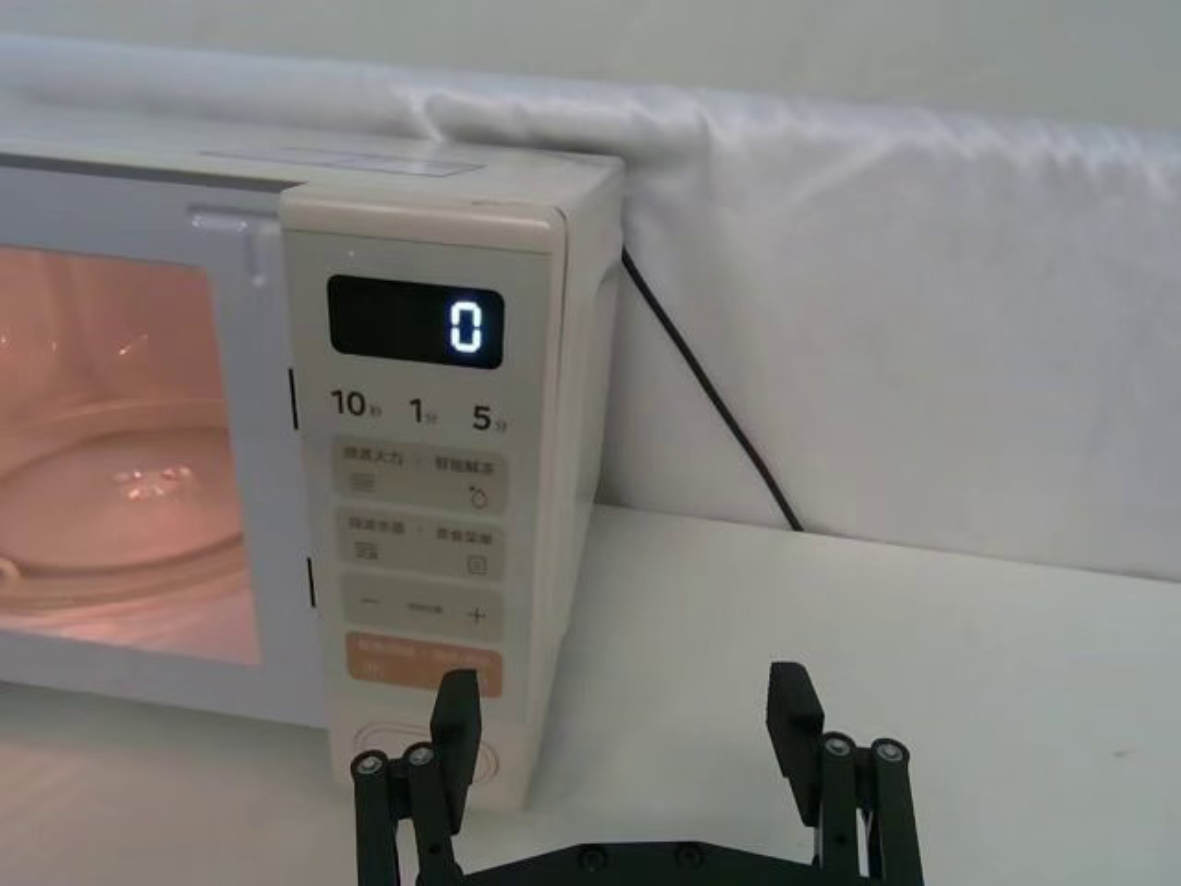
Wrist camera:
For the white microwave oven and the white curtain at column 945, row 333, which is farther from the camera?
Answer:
white curtain
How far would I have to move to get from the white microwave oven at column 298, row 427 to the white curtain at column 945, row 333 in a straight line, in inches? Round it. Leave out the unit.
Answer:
16
